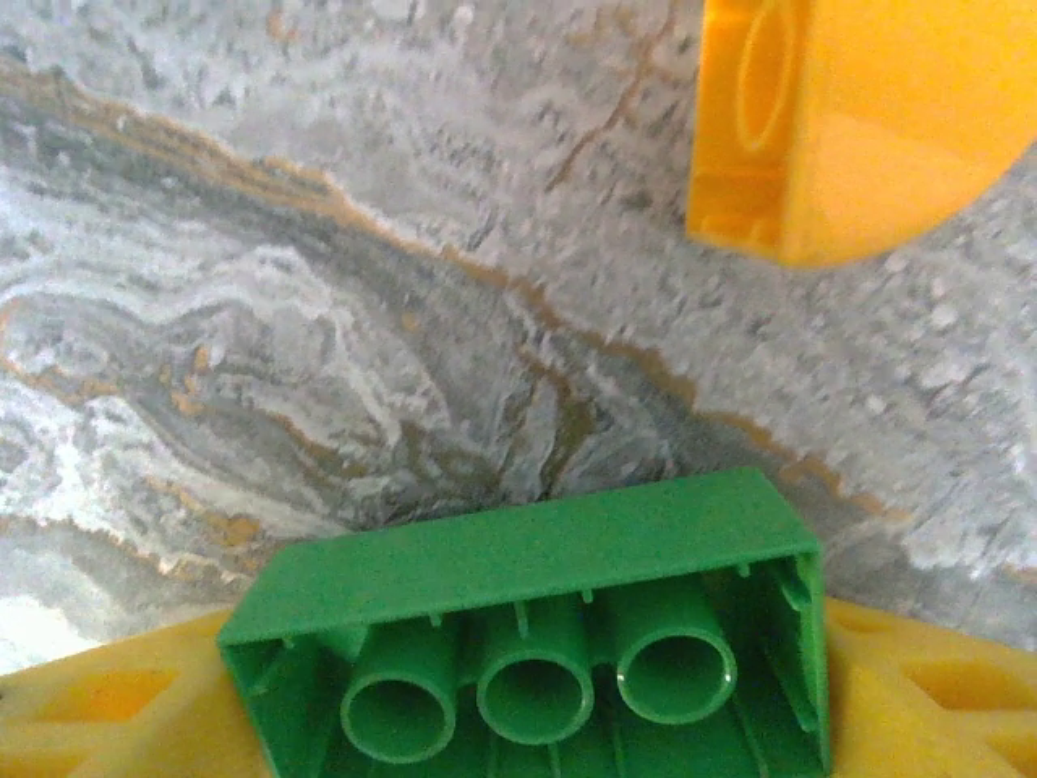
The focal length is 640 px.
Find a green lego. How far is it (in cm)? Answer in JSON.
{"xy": [627, 632], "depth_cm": 7.3}
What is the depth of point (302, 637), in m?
0.08
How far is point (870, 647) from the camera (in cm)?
7.1
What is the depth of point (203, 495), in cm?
8.8
